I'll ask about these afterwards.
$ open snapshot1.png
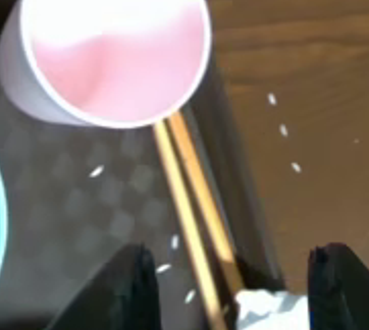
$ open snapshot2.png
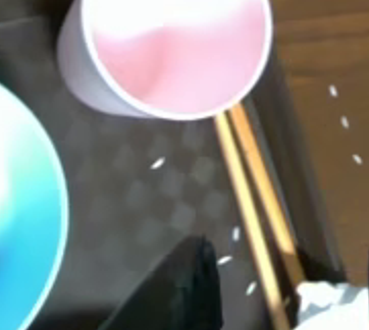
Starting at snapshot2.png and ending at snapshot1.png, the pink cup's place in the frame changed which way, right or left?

Left.

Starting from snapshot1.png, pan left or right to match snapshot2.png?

Left.

